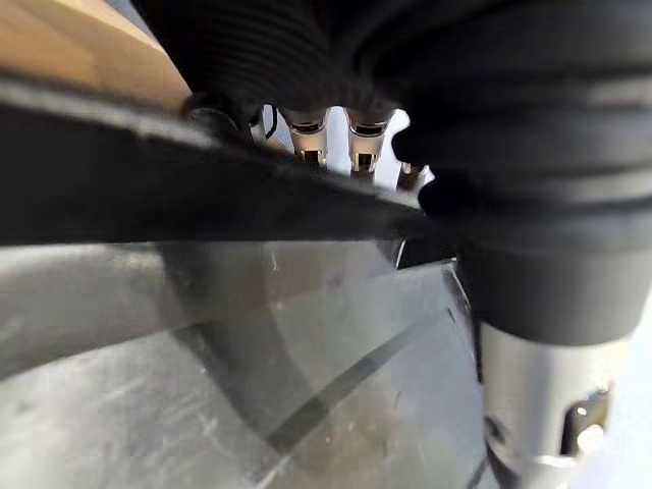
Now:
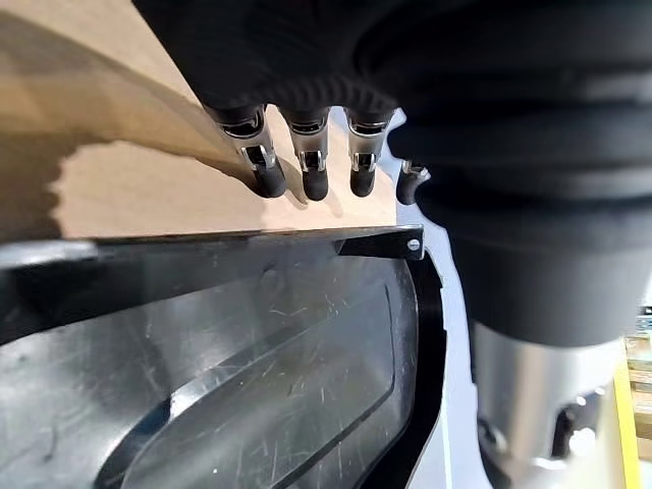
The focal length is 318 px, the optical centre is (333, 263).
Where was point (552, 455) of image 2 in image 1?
on the gripper
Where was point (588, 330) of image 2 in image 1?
on the gripper
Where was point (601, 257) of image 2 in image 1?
on the gripper
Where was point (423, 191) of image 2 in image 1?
on the gripper
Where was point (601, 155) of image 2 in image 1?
on the gripper
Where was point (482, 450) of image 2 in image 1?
on the gripper
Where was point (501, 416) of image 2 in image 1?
on the gripper
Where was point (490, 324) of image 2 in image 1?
on the gripper
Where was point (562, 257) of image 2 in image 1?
on the gripper
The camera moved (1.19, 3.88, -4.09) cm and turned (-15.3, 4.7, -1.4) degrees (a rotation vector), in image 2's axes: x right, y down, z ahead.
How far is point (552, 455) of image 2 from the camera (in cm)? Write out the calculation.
Match in image 1: it moves with the camera, so can't triangulate
Depth by eye ≈ 6.8 cm
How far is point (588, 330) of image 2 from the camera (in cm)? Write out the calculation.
Match in image 1: it moves with the camera, so can't triangulate
Depth by eye ≈ 5.6 cm
